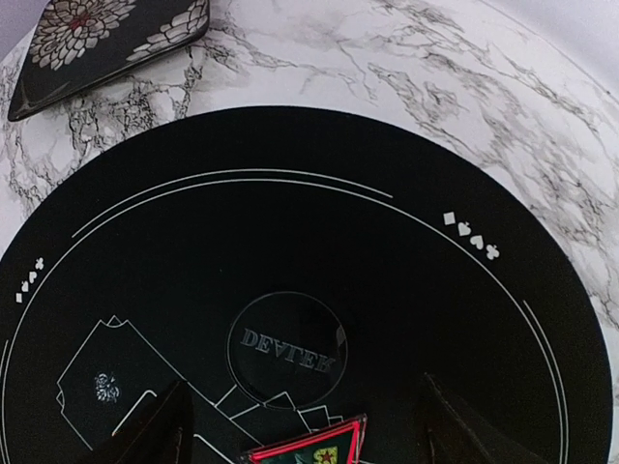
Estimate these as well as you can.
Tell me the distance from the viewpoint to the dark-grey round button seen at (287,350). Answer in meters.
0.161 metres.

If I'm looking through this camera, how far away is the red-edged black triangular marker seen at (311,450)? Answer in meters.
0.144 metres.

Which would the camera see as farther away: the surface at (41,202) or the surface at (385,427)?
The surface at (41,202).

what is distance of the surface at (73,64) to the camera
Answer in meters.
0.224 metres.

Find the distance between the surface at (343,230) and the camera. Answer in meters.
0.177 metres.

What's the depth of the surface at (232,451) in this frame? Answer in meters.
0.147 metres.

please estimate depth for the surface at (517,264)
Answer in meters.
0.167 metres.

